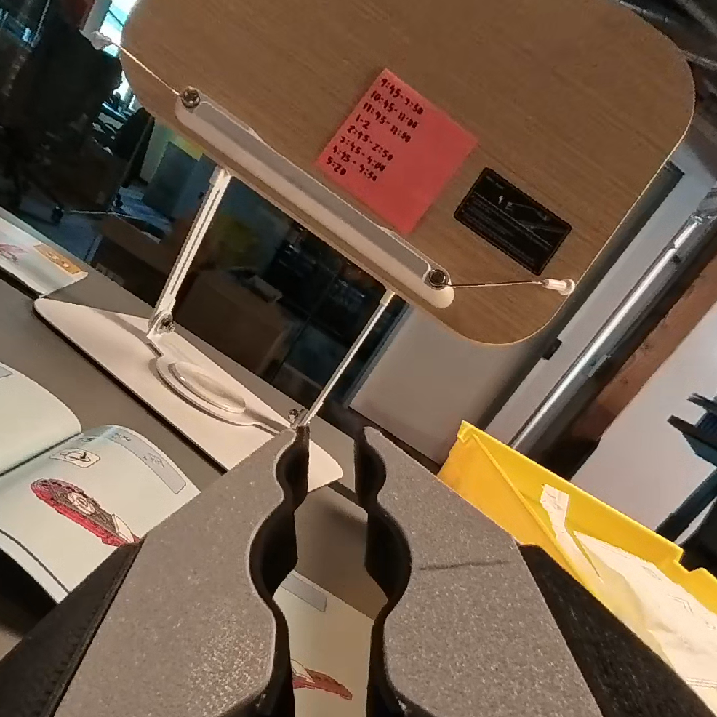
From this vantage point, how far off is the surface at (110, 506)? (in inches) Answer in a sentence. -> From the lens, the surface at (110, 506) is about 8.7 in away.
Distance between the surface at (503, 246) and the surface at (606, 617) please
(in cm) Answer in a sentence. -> The distance from the surface at (503, 246) to the surface at (606, 617) is 36.1 cm.
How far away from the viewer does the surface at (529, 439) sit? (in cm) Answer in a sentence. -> The surface at (529, 439) lies at roughly 428.9 cm from the camera.
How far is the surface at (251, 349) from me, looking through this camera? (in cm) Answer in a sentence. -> The surface at (251, 349) sits 283.8 cm from the camera.
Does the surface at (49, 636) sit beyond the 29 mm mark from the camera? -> yes
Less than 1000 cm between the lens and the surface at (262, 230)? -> yes
